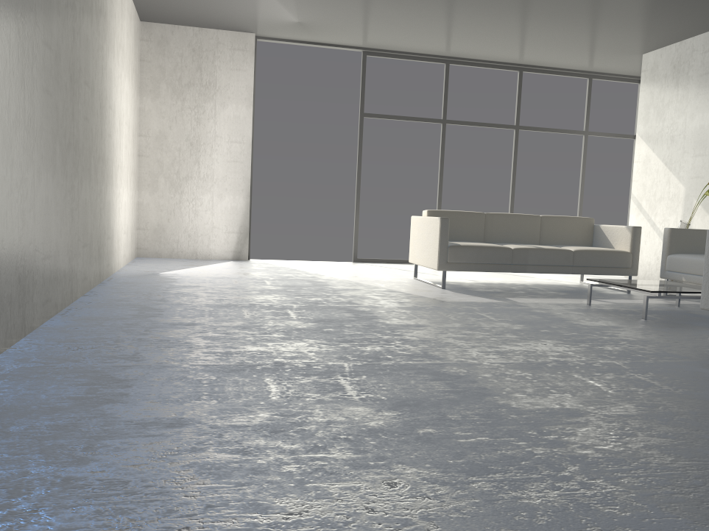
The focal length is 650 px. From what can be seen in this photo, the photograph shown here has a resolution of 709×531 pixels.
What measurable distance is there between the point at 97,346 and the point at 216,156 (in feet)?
15.7

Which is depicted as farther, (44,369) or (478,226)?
(478,226)

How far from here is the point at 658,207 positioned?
22.8 ft

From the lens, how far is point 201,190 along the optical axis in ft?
23.6

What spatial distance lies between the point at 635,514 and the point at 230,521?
83 centimetres

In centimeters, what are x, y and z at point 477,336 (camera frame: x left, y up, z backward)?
(-62, -36, -330)

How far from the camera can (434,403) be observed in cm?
208

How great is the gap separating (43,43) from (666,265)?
4933 mm

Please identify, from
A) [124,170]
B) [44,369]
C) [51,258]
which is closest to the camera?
[44,369]

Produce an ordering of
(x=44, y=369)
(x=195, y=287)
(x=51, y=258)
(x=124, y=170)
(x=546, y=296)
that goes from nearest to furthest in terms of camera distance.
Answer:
(x=44, y=369), (x=51, y=258), (x=195, y=287), (x=546, y=296), (x=124, y=170)

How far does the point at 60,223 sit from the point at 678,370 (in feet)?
9.99

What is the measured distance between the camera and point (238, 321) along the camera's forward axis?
135 inches

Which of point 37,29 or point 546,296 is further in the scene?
point 546,296

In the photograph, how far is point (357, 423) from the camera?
1846mm

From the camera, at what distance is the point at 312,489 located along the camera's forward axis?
1.40 m

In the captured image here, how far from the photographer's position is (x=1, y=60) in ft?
7.87

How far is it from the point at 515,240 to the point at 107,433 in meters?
4.98

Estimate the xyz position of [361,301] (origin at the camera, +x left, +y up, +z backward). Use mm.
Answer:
(-45, -245, -4388)

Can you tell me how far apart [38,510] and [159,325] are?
6.55 feet

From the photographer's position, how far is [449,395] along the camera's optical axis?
2.19 metres

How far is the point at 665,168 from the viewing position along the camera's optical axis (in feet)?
22.5

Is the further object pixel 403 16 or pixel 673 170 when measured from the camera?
pixel 673 170

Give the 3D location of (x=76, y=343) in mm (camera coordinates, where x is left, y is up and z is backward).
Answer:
(1152, -326, -2715)
